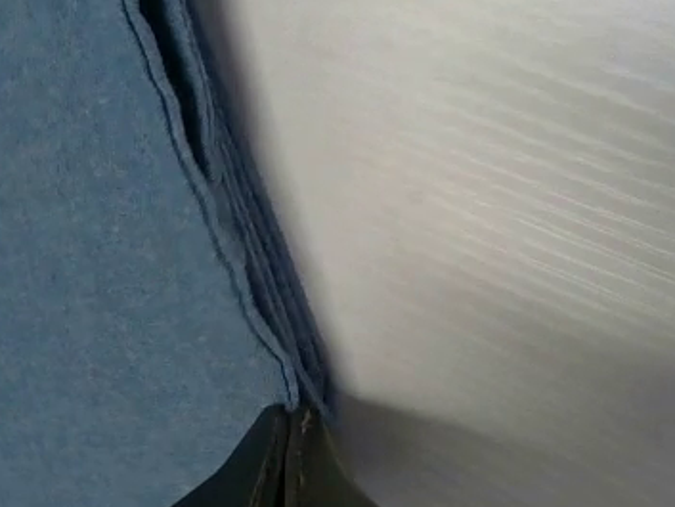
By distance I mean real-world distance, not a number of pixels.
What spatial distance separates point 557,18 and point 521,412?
0.063m

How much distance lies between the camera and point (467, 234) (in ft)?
0.411

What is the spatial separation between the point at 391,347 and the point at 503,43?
56 mm

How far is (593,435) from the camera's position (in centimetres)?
12.1

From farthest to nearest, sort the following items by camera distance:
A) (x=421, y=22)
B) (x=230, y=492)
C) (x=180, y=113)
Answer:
1. (x=180, y=113)
2. (x=421, y=22)
3. (x=230, y=492)

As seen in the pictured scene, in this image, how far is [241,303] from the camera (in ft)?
0.473

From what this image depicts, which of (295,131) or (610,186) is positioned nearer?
(610,186)

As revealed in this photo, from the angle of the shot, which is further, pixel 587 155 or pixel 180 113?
pixel 180 113

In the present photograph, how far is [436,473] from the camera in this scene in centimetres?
14.0

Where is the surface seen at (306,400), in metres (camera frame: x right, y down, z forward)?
(-0.006, 0.029, 0.144)

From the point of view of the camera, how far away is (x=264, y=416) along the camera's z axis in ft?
0.439

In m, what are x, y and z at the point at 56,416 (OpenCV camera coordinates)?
(-0.072, 0.041, 0.186)

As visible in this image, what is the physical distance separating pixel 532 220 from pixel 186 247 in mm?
67

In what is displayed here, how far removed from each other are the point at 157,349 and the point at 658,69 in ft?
0.358

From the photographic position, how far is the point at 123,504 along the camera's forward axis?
18.1 cm

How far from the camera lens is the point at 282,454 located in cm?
11.3

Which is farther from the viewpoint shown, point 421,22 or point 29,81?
point 29,81

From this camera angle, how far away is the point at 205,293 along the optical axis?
149 mm

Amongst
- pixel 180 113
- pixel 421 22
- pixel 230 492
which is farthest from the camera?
pixel 180 113

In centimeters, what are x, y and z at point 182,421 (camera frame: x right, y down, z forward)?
(-3.4, 3.7, 16.2)

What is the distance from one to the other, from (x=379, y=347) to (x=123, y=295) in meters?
0.059

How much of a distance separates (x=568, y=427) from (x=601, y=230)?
3.4cm

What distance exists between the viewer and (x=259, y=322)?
0.143 m
